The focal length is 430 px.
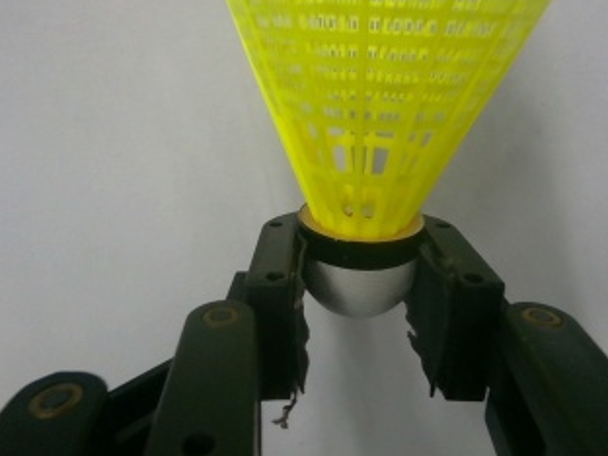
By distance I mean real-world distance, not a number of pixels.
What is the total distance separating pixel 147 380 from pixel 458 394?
0.054m

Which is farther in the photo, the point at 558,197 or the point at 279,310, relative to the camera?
the point at 558,197

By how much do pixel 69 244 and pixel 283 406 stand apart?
9.1 cm

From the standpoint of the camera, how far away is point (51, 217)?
14.4 centimetres

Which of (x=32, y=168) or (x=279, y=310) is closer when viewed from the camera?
(x=279, y=310)

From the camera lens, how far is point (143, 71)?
0.458 ft

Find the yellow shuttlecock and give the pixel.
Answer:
[388,112]

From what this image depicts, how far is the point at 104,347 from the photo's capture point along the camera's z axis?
14.7 centimetres

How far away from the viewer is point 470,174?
13.9cm

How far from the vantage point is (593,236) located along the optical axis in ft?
0.459

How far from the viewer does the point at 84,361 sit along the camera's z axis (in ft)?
0.482

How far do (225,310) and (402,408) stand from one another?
0.100 m

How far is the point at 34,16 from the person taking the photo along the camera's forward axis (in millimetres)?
140

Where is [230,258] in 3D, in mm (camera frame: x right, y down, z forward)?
(-24, 10, 143)

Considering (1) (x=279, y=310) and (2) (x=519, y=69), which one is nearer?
(1) (x=279, y=310)

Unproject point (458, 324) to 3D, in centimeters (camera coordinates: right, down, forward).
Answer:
(2.7, 1.7, 7.3)

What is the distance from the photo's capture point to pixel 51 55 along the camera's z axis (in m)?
0.140

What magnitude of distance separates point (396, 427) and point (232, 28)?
14.5cm
